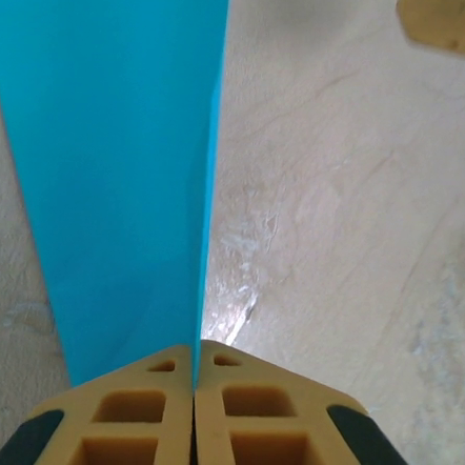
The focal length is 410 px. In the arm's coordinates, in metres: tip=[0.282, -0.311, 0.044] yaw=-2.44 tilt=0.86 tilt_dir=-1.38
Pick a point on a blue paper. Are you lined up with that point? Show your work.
Blue paper: at (104, 49)
Spot straight below the gripper: (145, 352)
Error right in the picture ≈ -0.018 m
Error up in the picture ≈ 0.093 m
Picture right, in the arm's axes = (cos(yaw), sin(yaw)) = (cos(-2.44), sin(-2.44)) = (-0.764, -0.645)
Picture up, in the arm's axes = (-sin(yaw), cos(yaw)) = (0.645, -0.764)
Move = error right · picture right + error up · picture up = -0.018 · (-0.764, -0.645) + 0.093 · (0.645, -0.764) = (0.074, -0.059) m
Target = tip + move = (0.282, -0.311) + (0.074, -0.059) = (0.356, -0.370) m
Length of the move = √(0.074² + (-0.059)²) = 0.095 m
Lined up (within 0.02 m)? 0.095 ≥ 0.02, so no
